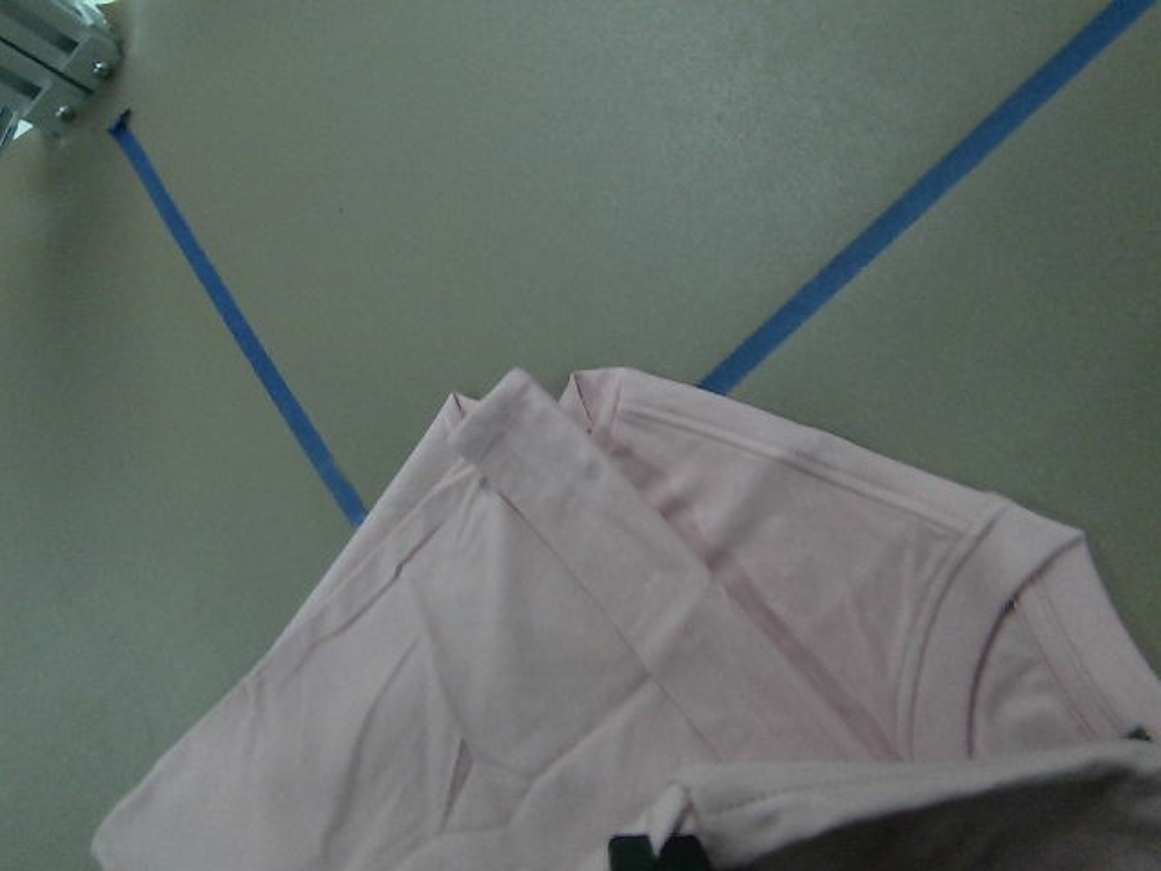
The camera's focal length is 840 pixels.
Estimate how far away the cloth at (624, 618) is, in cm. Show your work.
Real size ≈ 15.5 cm
Edge pixels: (621, 371), (628, 819)
Size in the image = √((628 - 621)² + (819 - 371)²) = 448 px
Depth = focal length · real size / size in the image = 840 · 15.5 / 448 = 29.1 cm
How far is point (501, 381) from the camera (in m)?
0.331
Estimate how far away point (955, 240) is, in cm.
26.7
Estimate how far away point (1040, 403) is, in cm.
25.7
